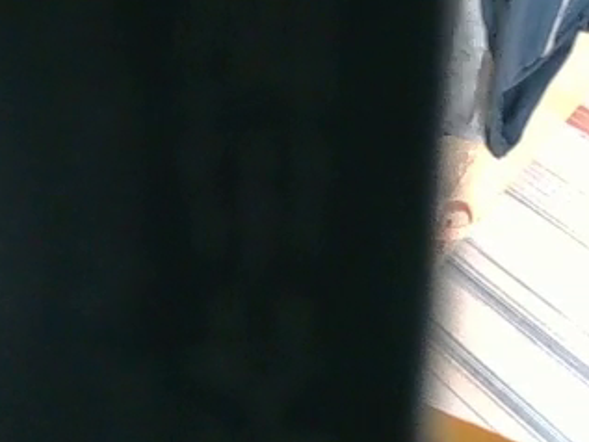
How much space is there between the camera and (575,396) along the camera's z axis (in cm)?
78.2

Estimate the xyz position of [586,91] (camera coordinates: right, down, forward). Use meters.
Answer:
(0.304, -0.136, 0.773)

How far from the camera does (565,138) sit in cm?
85.1

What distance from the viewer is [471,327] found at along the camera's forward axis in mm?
829

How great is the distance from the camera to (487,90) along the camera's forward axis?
0.36 metres

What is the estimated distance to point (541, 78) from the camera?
46.5cm

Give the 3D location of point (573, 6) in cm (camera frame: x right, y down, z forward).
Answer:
(15.7, -12.2, 41.2)

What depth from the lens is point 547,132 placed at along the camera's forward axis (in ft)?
2.52

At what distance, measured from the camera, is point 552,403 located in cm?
78.6

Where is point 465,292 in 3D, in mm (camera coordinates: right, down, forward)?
(188, 77, 840)

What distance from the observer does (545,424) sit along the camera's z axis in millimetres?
783

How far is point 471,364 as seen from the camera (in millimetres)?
819
